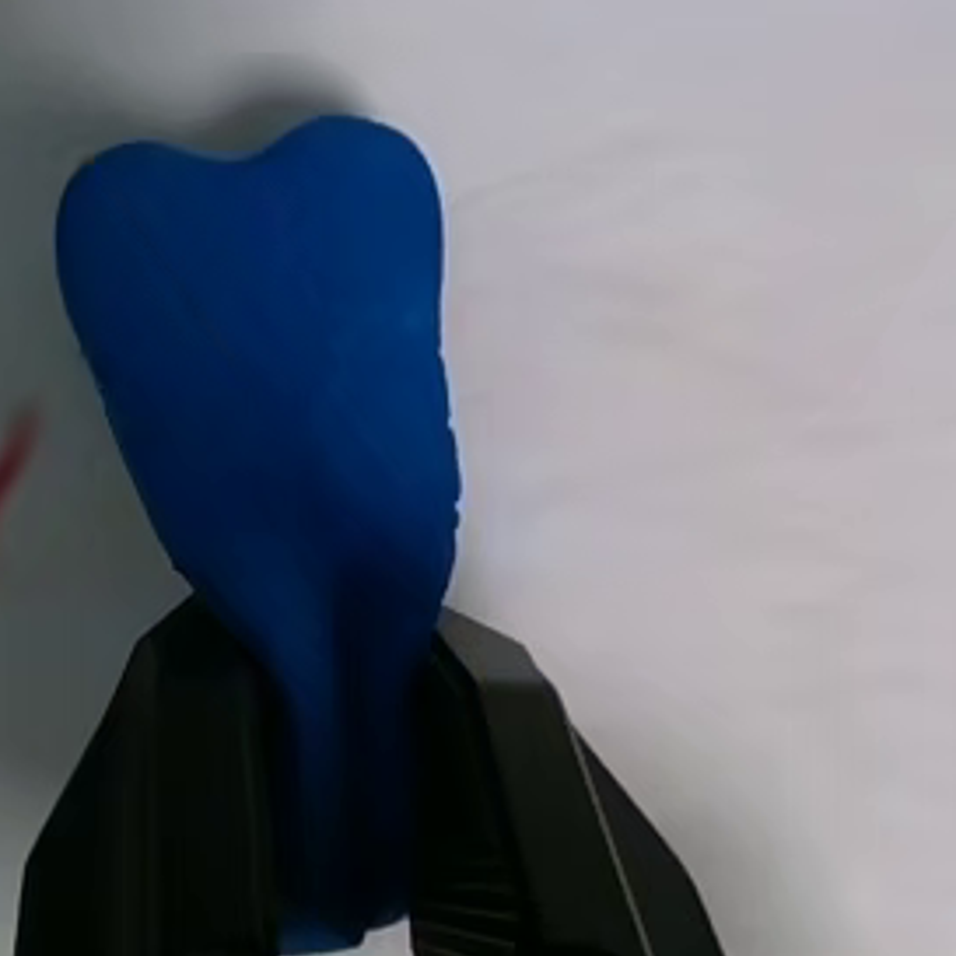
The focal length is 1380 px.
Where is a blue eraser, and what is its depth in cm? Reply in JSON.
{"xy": [253, 302], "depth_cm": 11.7}
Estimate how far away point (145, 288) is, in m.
0.115
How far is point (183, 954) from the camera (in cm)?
8.3
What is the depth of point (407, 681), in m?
0.120
